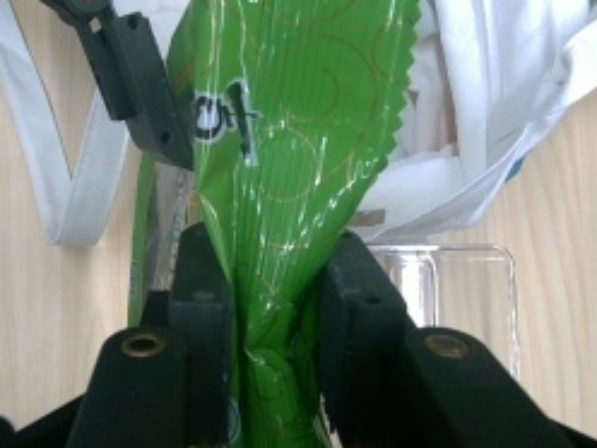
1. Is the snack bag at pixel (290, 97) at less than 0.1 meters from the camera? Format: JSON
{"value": true}
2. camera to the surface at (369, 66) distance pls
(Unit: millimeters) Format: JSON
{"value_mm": 82}
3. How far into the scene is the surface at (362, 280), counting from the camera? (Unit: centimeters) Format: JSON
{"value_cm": 8.3}
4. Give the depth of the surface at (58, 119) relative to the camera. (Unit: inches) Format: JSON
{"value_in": 12.1}
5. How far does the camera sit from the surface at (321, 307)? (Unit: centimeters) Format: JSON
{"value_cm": 8.9}
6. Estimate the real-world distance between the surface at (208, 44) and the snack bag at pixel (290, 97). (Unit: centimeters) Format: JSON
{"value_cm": 1.5}
